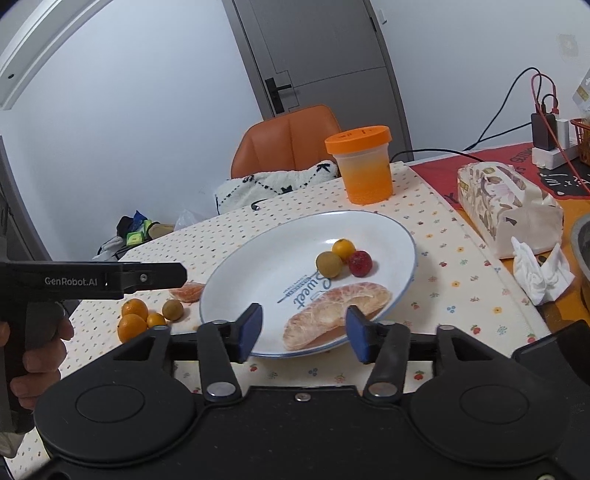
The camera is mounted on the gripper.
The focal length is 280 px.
If a sheet were pulled sideways across the picture so it covered the red fruit at 359,262 before the smaller orange fruit at 132,324, which side would it come from, left or right?
A. right B. left

A.

Where would you grab the smaller orange fruit at 132,324, its right or left side, to pull it in toward the middle of the image?
A. right B. left

A.

